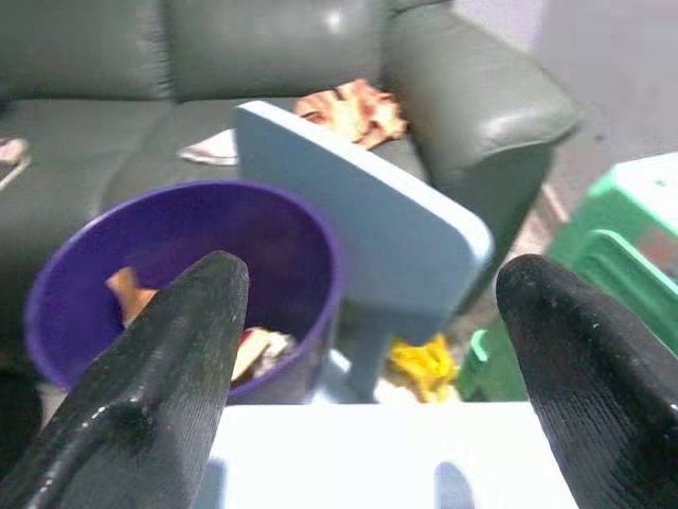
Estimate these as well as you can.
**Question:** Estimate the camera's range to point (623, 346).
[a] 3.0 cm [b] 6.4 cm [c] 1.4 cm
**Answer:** [b] 6.4 cm

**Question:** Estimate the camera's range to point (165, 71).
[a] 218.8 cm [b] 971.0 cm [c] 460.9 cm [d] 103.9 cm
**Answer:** [d] 103.9 cm

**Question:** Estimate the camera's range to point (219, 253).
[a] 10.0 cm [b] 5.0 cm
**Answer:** [a] 10.0 cm

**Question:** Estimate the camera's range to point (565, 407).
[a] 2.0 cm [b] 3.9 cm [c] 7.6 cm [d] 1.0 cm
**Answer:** [c] 7.6 cm

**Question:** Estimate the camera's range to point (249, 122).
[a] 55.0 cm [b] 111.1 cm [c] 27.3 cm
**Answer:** [a] 55.0 cm

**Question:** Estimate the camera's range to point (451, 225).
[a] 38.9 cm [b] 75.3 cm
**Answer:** [a] 38.9 cm

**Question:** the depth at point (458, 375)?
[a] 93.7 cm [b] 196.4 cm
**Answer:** [a] 93.7 cm

